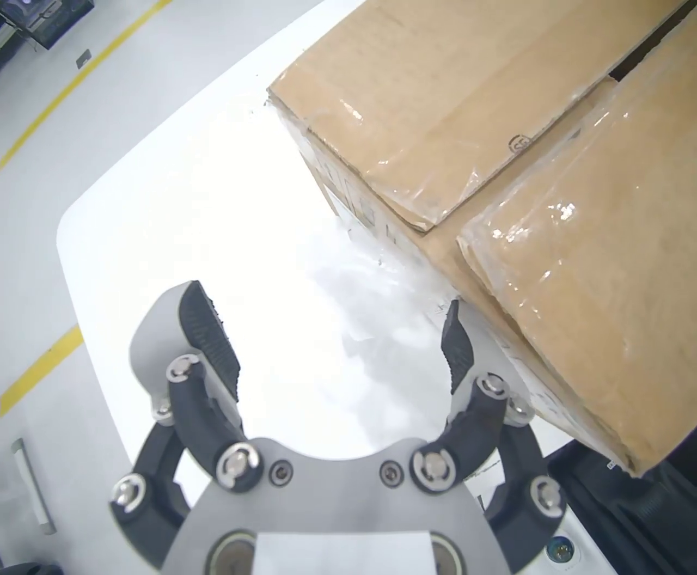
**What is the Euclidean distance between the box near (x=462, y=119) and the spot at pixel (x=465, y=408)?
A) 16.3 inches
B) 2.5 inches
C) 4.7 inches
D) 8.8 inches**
C) 4.7 inches

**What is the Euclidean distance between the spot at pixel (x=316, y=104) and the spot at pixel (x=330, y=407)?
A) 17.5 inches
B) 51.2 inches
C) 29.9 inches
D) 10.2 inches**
D) 10.2 inches

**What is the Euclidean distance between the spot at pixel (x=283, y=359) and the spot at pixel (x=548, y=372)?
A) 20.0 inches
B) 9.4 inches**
B) 9.4 inches

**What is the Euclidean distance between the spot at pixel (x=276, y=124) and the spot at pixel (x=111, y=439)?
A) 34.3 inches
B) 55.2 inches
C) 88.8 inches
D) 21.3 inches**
B) 55.2 inches

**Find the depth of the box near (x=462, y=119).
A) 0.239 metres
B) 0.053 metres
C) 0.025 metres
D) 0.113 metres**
D) 0.113 metres

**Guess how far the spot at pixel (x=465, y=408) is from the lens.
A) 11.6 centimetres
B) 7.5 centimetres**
B) 7.5 centimetres

